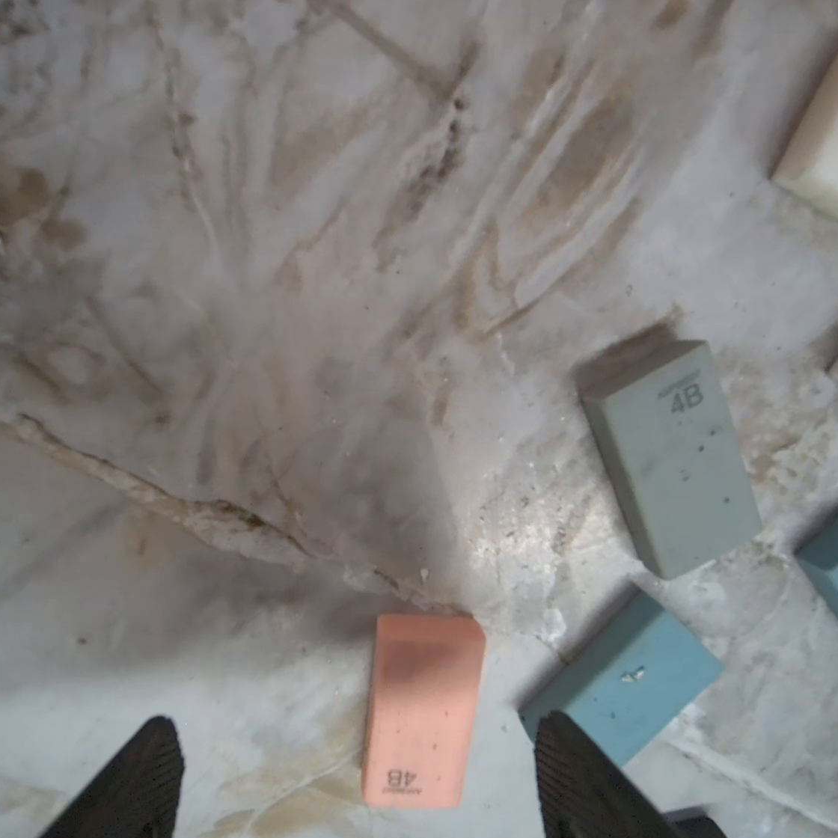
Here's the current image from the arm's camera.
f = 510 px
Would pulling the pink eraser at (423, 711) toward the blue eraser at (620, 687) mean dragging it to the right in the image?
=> Yes.
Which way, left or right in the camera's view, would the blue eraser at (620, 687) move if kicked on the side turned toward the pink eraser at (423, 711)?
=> Right.
